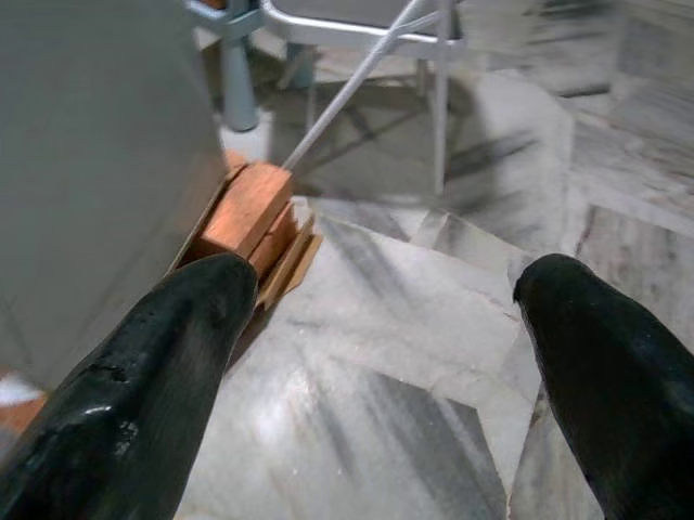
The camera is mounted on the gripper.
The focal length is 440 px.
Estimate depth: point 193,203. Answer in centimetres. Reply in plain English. Roughly 69.0 cm from the viewpoint.
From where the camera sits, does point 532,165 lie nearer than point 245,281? nope
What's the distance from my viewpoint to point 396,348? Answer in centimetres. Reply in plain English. It's roughly 85.0 cm from the lens.
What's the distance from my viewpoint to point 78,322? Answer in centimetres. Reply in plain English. Looks like 50.5 cm.
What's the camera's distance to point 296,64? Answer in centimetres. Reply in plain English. 118.9 cm or so.
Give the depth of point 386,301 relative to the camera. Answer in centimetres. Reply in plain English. 90.1 cm or so.
